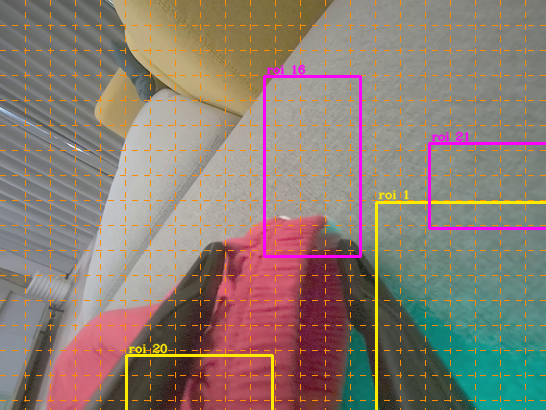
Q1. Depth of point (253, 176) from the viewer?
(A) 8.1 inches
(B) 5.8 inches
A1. (A)

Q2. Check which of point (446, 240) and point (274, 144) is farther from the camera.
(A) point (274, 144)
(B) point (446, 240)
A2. (A)

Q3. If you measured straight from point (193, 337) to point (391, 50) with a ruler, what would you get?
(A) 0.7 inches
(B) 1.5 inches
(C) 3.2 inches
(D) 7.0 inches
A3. (D)

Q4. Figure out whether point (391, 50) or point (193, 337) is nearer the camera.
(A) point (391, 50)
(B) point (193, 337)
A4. (B)

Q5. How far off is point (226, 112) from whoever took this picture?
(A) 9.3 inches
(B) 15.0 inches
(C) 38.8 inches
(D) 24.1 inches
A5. (D)

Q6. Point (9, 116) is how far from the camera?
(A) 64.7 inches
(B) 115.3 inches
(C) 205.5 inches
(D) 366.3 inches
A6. (B)

